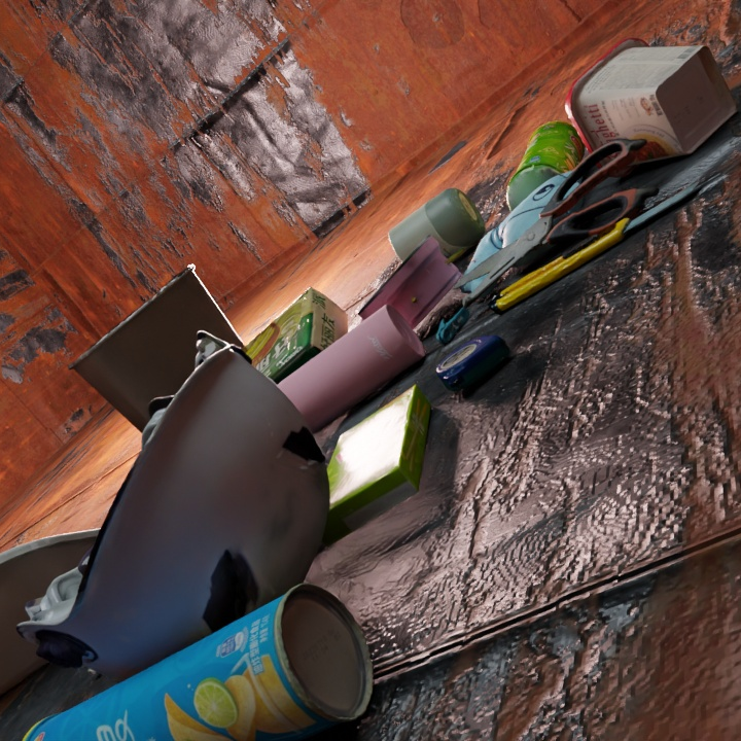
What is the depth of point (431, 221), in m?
1.218
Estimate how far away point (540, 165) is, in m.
1.069
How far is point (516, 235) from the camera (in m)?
0.947
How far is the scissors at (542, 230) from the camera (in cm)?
89.2
